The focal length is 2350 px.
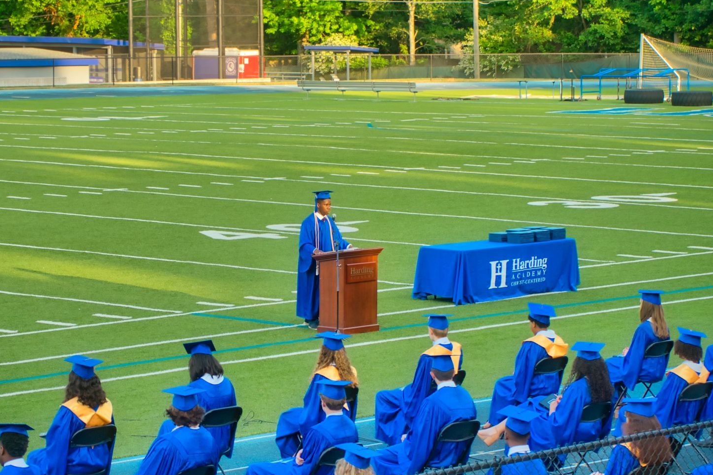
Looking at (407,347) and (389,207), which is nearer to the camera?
(407,347)

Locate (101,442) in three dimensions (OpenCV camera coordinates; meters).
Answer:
(-1.64, 1.31, 15.08)

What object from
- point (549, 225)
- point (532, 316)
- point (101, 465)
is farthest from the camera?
point (549, 225)

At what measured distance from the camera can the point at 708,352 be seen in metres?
20.1

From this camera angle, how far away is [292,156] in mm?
60238

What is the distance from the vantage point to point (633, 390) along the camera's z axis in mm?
20446

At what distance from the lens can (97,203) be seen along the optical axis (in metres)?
44.7

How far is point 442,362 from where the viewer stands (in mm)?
15970

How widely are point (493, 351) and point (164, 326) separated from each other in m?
4.18

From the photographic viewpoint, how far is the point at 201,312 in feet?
91.0

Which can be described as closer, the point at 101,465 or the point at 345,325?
the point at 101,465

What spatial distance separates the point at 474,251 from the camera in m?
28.5

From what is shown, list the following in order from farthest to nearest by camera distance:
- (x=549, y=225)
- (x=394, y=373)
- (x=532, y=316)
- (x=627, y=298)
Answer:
(x=549, y=225) > (x=627, y=298) > (x=394, y=373) > (x=532, y=316)

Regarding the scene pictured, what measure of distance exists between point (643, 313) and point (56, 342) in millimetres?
7303

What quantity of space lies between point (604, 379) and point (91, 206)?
28.3 meters

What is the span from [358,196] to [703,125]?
33.9 m

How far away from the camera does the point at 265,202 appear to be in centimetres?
4482

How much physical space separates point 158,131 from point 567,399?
2339 inches

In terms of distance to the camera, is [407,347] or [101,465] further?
[407,347]

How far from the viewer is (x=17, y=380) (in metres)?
22.2

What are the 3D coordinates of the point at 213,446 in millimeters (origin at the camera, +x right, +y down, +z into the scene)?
(-863, 1266, 14225)

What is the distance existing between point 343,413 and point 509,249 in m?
14.4

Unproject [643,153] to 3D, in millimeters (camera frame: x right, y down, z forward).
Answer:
(7386, -2171, 60677)
